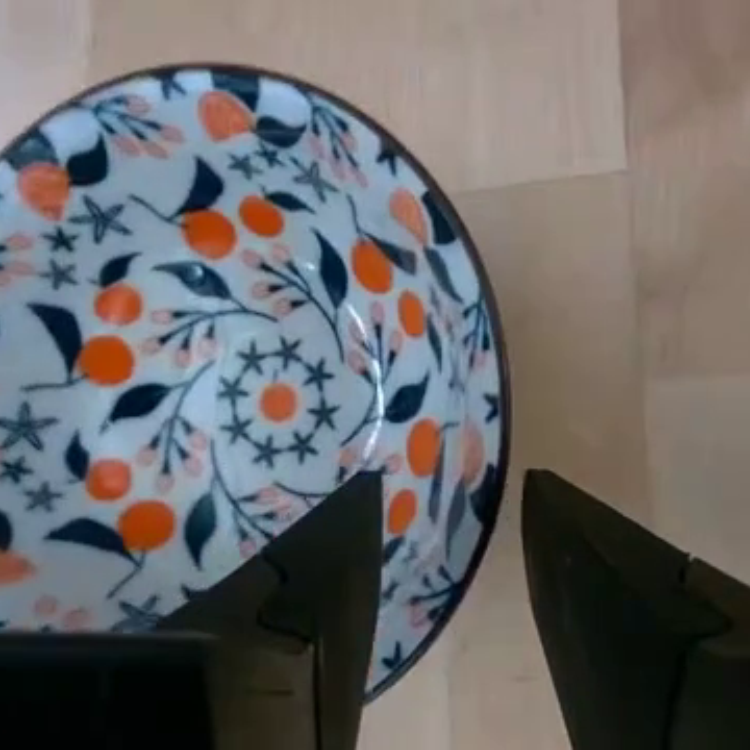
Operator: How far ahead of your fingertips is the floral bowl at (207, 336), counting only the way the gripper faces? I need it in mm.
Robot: 57 mm or so.
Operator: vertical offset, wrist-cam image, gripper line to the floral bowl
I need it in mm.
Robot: Approximately 11 mm up.
